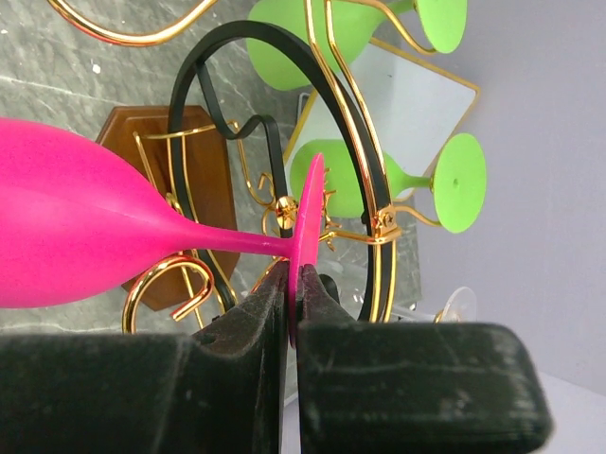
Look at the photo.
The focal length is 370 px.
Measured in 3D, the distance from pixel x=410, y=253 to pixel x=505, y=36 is 389 millimetres.
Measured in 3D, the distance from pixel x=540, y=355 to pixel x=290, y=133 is 527 millimetres.
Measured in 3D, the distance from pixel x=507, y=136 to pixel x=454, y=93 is 108 millimetres.
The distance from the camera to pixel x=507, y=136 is 546 millimetres.
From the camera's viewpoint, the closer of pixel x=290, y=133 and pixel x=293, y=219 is pixel x=293, y=219.
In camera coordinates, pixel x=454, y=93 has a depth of 516 millimetres.
